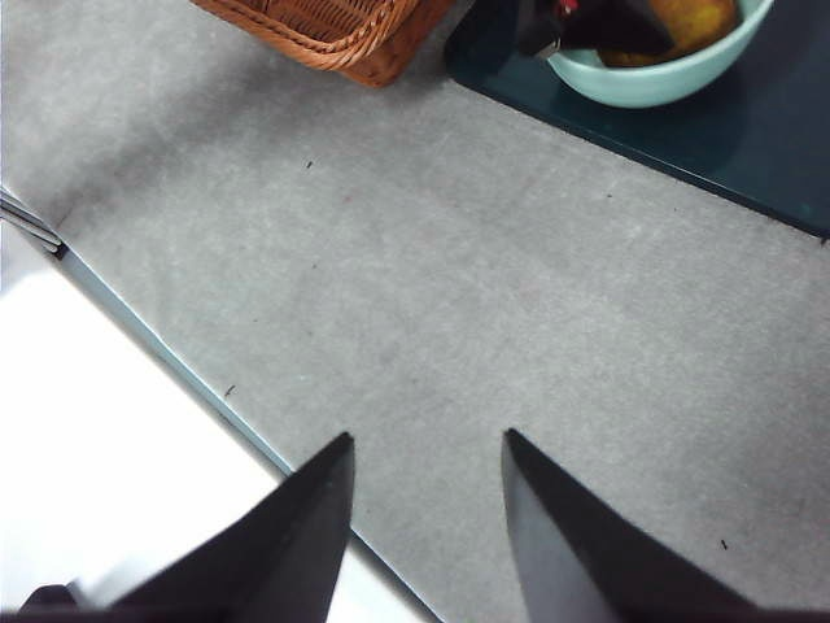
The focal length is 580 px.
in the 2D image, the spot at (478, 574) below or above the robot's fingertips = below
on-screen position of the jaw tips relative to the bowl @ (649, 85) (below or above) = below
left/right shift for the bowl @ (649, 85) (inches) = right: 4
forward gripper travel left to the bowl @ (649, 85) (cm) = 20
